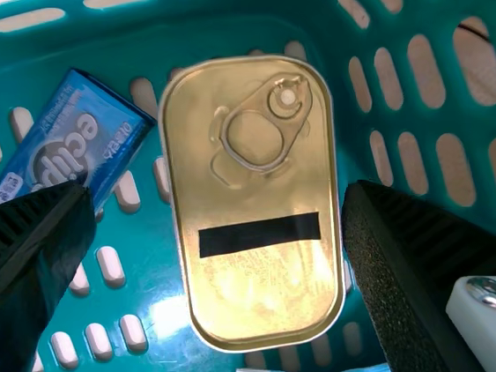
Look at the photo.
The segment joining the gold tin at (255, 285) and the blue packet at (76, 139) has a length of 3.5 inches.
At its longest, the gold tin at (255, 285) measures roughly 4.0 inches.
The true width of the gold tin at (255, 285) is 2.2 inches.
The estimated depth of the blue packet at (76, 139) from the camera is 5.3 inches.
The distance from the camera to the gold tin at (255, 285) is 4.8 inches.
